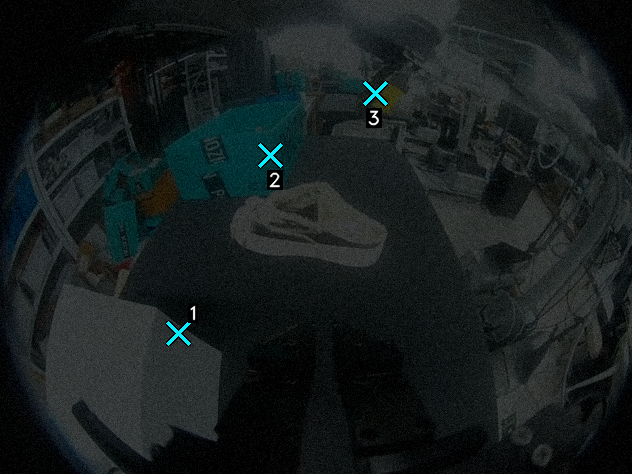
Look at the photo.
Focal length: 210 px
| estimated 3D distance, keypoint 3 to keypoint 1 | 16.8 in |
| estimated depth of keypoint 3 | 10.9 in |
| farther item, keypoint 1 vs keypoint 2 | keypoint 2 |
